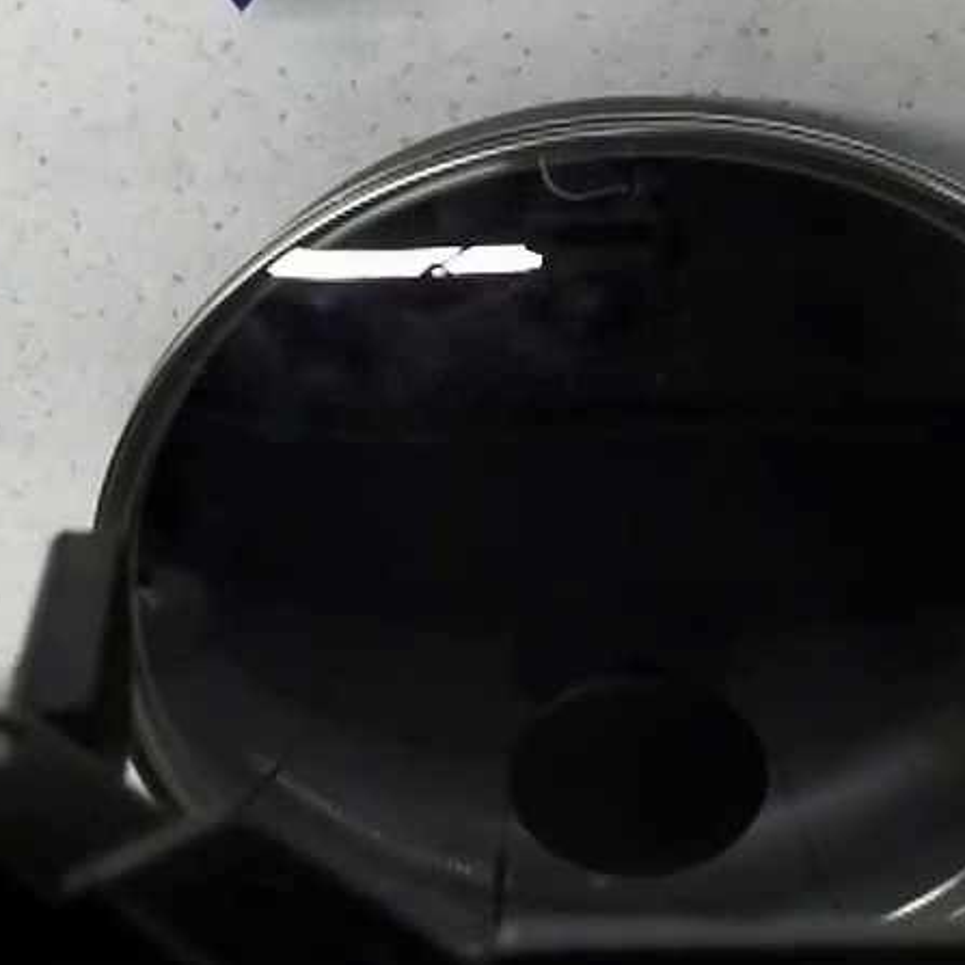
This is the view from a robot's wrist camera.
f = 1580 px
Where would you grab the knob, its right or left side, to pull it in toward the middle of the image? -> left
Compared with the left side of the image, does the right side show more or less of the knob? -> more
